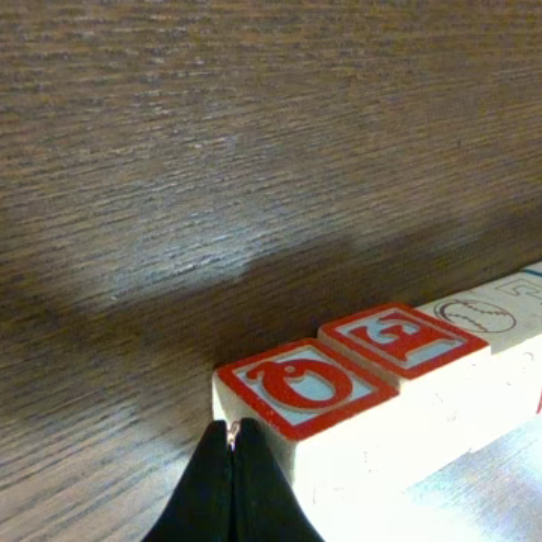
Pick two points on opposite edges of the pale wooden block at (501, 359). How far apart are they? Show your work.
Real size ≈ 3.8 cm
Edges: (477, 293), (525, 421)
Size in the image = √((525 - 477)² + (421 - 293)²) = 137 px
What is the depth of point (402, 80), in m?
0.115
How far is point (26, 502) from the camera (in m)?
0.096
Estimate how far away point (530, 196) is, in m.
0.159
